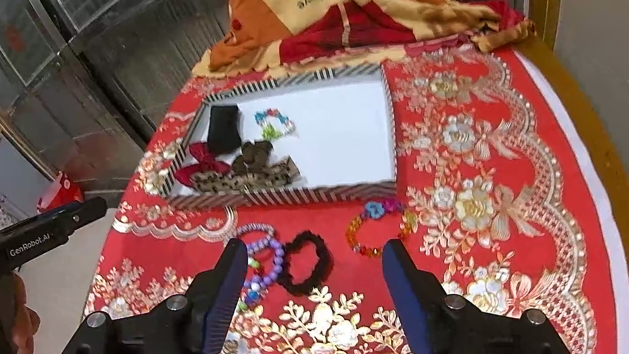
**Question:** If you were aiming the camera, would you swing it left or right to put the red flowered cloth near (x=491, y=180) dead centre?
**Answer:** right

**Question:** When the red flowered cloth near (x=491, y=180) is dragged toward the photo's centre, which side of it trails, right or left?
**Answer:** right

